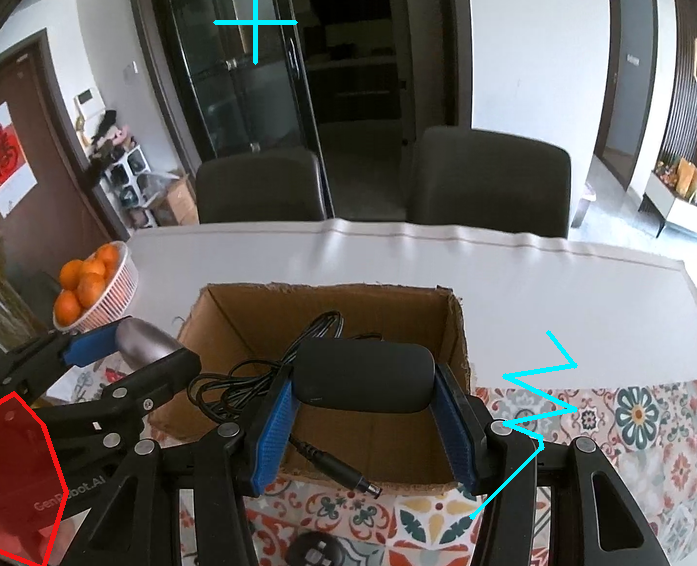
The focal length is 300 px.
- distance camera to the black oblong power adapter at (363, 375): 9.8 cm.
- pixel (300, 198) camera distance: 60.5 cm.
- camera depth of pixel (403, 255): 48.3 cm.
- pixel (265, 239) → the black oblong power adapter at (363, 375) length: 51.7 cm.
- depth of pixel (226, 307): 28.0 cm.
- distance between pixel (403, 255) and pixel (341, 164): 208.2 cm.
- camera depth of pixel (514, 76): 83.8 cm.
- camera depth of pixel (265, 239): 57.3 cm.
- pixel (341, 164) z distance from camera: 233.9 cm.
